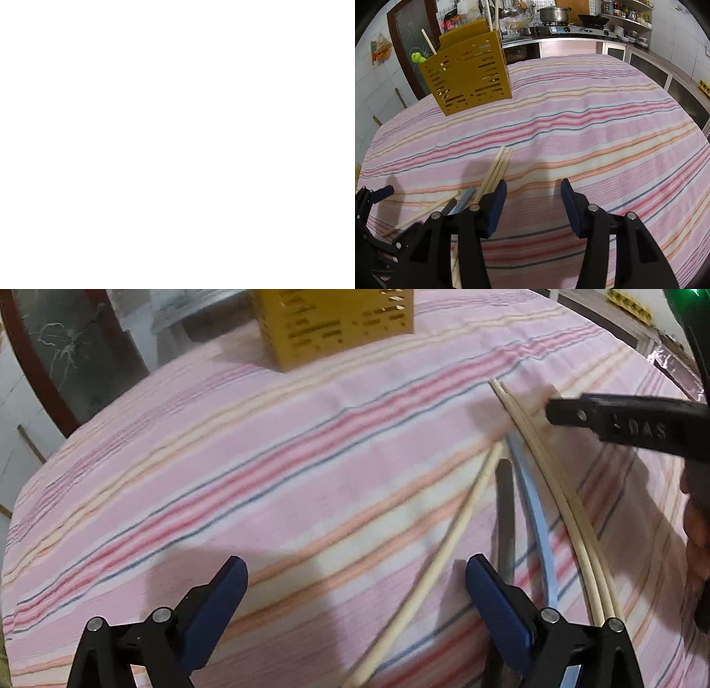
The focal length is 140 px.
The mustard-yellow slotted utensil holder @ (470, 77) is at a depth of 20 cm.
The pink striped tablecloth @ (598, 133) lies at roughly 16 cm from the camera.
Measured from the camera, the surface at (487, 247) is 10 cm away.
